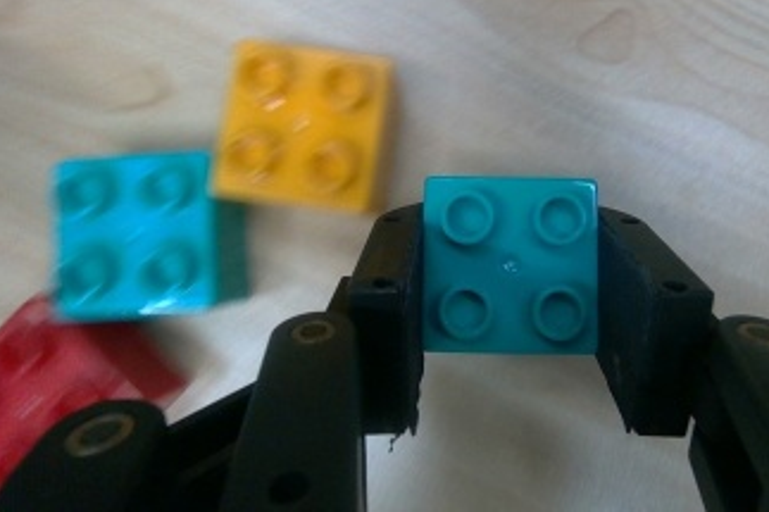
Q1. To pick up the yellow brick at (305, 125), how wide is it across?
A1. 32 mm.

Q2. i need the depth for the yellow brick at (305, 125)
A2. 102 mm.

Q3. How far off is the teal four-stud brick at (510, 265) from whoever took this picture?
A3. 90 mm.

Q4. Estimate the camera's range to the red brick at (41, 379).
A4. 100 mm.

